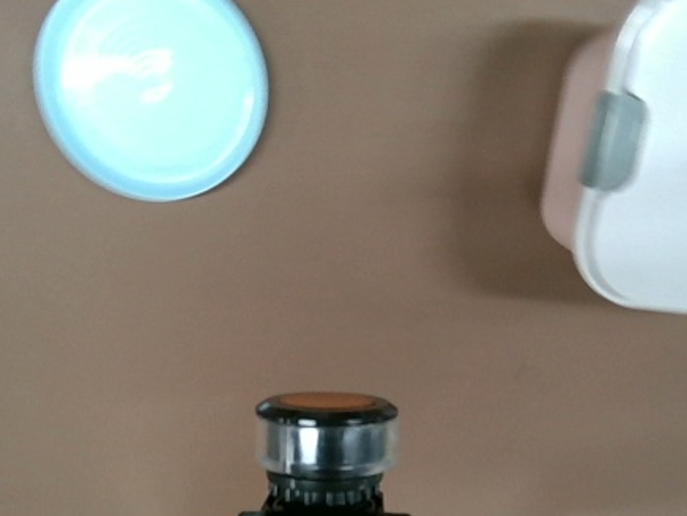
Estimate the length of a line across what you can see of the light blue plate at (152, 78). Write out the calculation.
Physical span ≈ 19.0 cm
Opposite edges: (49, 131), (252, 30)
Apparent span = √((252 − 49)² + (131 − 30)²) = 227 px
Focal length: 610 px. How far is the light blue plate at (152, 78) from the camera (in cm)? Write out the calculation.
Distance from the camera = focal length × physical span / apparent span = 610 × 19.0 / 227 = 51.1 cm
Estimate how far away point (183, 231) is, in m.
0.570
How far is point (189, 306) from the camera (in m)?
0.596
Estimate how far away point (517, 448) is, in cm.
69.4
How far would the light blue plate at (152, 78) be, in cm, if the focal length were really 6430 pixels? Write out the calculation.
Distance from the camera = focal length × physical span / apparent span = 6430 × 19.0 / 227 = 538.2 cm
